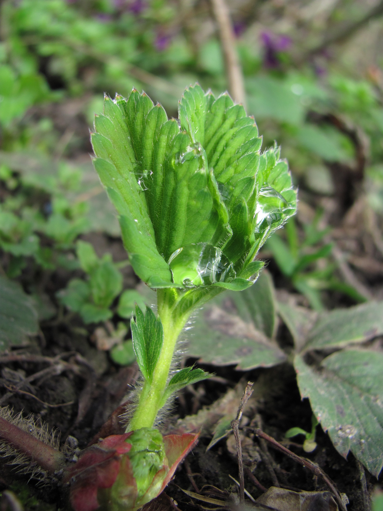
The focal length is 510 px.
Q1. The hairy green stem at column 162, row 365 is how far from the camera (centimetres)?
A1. 7.8 cm

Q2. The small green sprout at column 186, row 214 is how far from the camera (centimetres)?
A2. 7.8 cm

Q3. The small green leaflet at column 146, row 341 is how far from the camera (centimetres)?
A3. 7.7 cm

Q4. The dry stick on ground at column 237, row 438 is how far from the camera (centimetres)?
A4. 8.2 cm

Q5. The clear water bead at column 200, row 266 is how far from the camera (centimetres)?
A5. 8.0 cm

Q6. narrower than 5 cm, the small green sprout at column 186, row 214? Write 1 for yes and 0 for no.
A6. 1

